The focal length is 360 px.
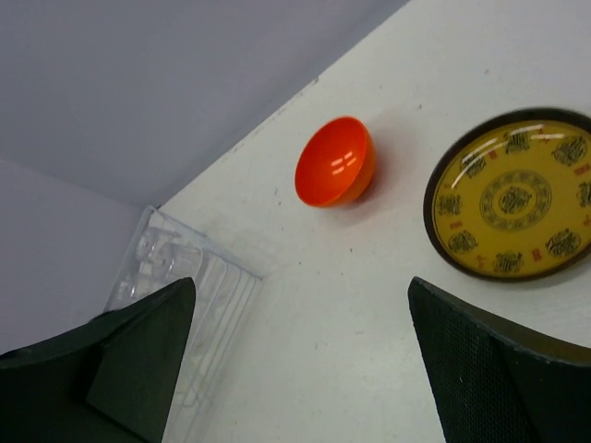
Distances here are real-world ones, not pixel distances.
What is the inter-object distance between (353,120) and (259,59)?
0.279m

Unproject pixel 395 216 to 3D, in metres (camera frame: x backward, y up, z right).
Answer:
(-0.392, 0.012, 0.100)

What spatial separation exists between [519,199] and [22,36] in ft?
2.349

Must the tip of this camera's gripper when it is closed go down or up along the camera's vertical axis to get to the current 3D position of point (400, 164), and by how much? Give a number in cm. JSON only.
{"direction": "up", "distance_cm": 8.9}

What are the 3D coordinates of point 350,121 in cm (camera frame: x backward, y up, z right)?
(-41.4, 12.1, 5.4)

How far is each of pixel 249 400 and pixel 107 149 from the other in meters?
0.638

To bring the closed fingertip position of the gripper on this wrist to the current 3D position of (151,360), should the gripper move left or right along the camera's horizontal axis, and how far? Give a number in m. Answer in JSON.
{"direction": "left", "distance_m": 0.043}

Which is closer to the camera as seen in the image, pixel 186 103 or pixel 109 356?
pixel 109 356

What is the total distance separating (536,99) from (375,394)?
12.06 inches

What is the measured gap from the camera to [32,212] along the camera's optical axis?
0.841 meters

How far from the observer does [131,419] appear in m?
0.094

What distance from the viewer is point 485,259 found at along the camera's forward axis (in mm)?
301

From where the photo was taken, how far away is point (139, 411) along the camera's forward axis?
9.8 centimetres

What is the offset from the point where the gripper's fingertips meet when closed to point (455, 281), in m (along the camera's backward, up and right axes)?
(-0.171, -0.030, 0.137)

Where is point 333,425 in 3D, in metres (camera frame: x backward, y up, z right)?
(-0.365, -0.201, 0.031)

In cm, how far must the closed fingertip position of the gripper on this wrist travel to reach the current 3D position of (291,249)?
35.6

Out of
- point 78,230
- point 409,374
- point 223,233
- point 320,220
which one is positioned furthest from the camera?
point 78,230

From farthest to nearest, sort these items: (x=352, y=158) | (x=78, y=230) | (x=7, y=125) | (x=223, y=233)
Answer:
(x=78, y=230) → (x=7, y=125) → (x=223, y=233) → (x=352, y=158)

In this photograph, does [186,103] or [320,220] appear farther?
[186,103]

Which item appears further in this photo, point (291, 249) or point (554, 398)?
point (291, 249)

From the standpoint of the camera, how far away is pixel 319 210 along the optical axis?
48.6cm

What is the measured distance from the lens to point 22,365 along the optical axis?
6.0cm

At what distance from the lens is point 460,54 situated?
39.5 centimetres

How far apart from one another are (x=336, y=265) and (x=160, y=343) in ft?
1.091

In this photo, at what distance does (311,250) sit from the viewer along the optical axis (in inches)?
18.66

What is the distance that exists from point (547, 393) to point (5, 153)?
105.7cm

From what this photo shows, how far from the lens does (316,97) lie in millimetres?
580
